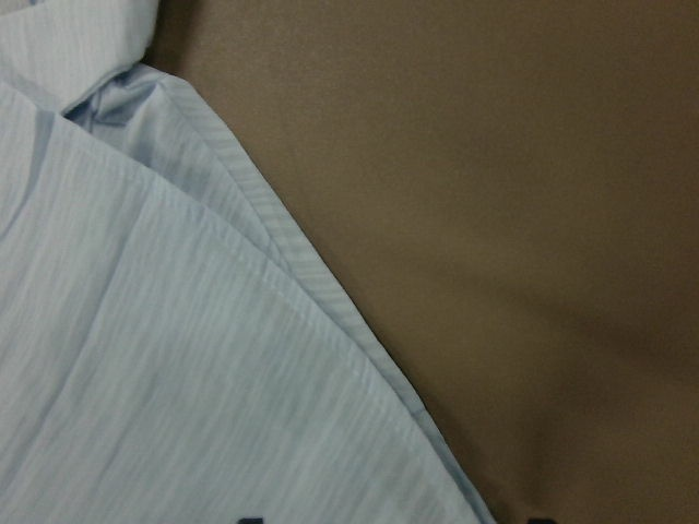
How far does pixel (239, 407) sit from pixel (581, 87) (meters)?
0.152
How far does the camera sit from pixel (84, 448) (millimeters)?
187
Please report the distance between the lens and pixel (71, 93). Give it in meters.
0.201
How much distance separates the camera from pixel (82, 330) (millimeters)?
192
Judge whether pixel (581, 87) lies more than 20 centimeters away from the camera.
no
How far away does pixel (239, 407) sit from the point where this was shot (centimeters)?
17.4
